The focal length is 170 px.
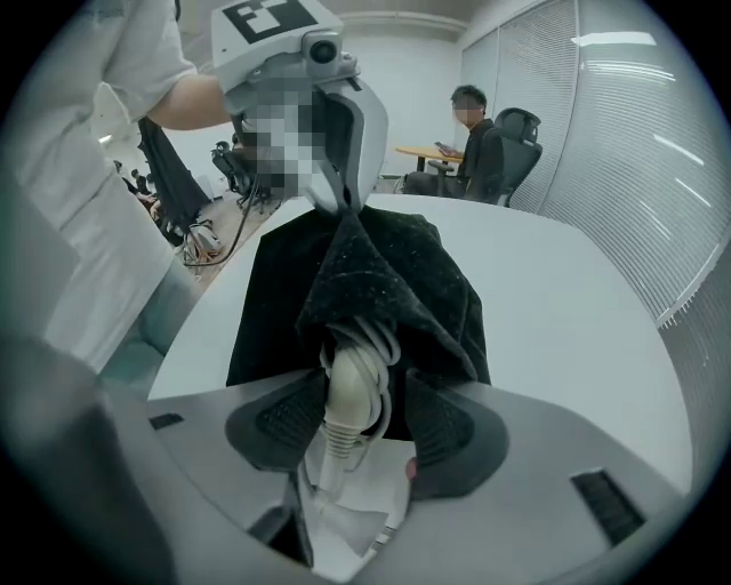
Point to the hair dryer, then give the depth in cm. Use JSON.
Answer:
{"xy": [339, 393], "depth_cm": 7.7}

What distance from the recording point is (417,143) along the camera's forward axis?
228.2 cm

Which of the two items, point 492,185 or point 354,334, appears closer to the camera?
point 354,334

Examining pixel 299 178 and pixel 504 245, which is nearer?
pixel 299 178

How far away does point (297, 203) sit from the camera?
1.278 feet

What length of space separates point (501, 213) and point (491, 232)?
0.144 m

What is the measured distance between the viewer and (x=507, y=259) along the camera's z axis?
23.7 centimetres

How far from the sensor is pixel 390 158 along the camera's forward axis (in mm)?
2557

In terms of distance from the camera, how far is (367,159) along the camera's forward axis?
0.097m

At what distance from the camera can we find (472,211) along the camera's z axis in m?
0.349

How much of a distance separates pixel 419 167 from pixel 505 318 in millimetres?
1726

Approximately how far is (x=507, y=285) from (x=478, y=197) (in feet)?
2.730

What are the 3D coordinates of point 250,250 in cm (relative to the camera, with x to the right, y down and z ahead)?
(-21.0, -6.8, 27.0)

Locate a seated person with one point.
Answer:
[476,136]

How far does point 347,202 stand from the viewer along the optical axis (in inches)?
4.10

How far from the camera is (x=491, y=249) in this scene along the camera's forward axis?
0.254 meters

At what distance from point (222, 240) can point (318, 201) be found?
265.3 centimetres

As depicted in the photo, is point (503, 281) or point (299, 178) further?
point (503, 281)

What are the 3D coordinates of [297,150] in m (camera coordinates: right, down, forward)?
(-0.044, -0.085, 0.085)
